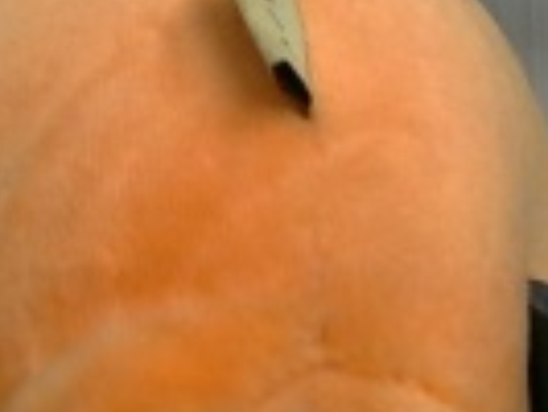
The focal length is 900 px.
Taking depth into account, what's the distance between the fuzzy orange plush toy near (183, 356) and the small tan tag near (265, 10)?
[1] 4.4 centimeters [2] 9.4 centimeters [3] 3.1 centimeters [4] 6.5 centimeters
3

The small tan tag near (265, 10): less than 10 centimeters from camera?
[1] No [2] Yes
2

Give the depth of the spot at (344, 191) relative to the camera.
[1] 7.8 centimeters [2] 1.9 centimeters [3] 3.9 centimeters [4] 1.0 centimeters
1

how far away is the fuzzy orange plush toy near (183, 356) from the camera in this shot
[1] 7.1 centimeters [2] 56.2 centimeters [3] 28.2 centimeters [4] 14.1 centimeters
1

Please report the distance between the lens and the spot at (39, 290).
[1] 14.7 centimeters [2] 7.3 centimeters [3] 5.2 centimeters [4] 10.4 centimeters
2

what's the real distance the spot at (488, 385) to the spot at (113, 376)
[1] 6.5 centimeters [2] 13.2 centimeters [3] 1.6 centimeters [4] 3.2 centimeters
4

